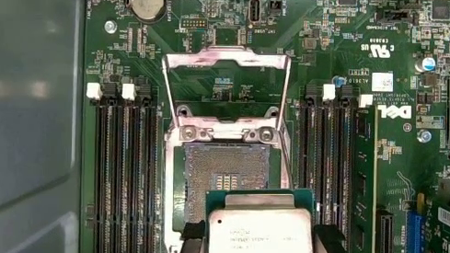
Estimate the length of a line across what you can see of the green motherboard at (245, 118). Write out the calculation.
True size: about 22.3 cm
Edges: (84, 115), (448, 122)
Apparent size = sqrt((448 - 84)^2 + (122 - 115)^2) = 364 px
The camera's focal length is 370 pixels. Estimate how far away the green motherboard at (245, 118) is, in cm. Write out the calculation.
Distance from the camera = focal length * true size / apparent size = 370 * 22.3 / 364 = 22.7 cm
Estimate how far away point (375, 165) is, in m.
0.189
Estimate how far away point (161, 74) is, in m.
0.225
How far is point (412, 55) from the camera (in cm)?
22.3
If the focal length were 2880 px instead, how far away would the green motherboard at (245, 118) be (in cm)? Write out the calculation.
Distance from the camera = focal length * true size / apparent size = 2880 * 22.3 / 364 = 176.4 cm
